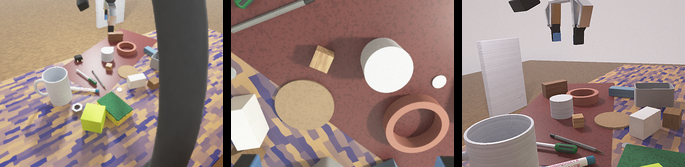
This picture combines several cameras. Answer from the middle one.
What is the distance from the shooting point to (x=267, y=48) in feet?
0.856

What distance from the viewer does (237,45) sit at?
0.851 ft

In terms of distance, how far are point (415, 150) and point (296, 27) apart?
26.2cm

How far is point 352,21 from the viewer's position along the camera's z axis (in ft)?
0.810

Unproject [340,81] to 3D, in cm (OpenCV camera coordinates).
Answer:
(-0.2, -0.3, 28.3)

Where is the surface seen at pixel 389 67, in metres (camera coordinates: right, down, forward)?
(0.055, -0.019, 0.225)

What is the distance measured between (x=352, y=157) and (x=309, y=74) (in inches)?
6.97

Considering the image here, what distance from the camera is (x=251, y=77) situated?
280 millimetres

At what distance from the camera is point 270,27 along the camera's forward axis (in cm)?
24.9

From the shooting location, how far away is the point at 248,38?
0.255 metres

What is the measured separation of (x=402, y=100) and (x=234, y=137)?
244mm

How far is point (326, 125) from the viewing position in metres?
0.318

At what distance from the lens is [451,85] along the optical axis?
0.288m

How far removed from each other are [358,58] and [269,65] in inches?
4.83

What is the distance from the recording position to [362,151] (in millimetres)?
344

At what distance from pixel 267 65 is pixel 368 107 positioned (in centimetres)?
16.0

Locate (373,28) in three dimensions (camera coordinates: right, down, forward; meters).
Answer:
(0.040, -0.072, 0.251)
